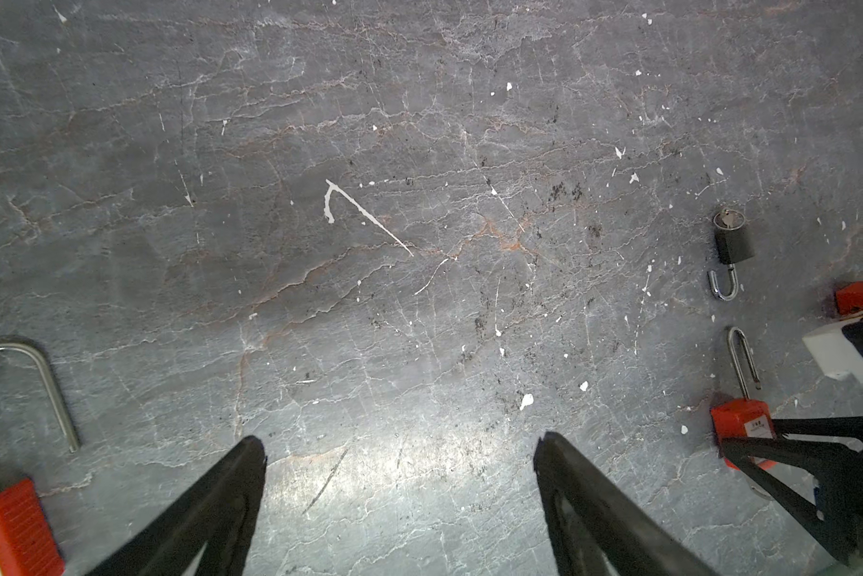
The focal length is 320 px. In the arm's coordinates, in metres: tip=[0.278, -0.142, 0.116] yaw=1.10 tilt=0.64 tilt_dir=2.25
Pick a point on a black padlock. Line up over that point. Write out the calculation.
Black padlock: pixel (733, 243)
Going straight down, the gripper lands at: (347, 383)
Error right in the picture: about 0.344 m
Error up in the picture: about 0.094 m
Picture right, in the arm's axes = (cos(yaw), sin(yaw)) = (cos(1.10), sin(1.10)) = (0.454, 0.891)
Picture up, in the arm's axes = (-sin(yaw), cos(yaw)) = (-0.891, 0.454)
Move = error right * picture right + error up * picture up = 0.344 * (0.454, 0.891) + 0.094 * (-0.891, 0.454) = (0.072, 0.349) m
Target = tip + move = (0.278, -0.142) + (0.072, 0.349) = (0.350, 0.207) m
Length of the move = sqrt(0.072^2 + 0.349^2) = 0.356 m
Lined up to begin with (within 0.02 m)? 0.356 >= 0.02, so no
